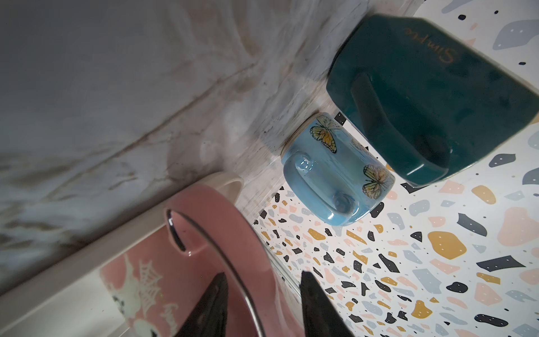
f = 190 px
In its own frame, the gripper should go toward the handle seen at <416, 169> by 83 millimetres right and 45 millimetres up.
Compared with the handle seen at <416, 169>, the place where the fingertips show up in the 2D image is lower.
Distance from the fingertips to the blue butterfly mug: 143 millimetres.
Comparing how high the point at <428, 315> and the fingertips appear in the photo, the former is lower.
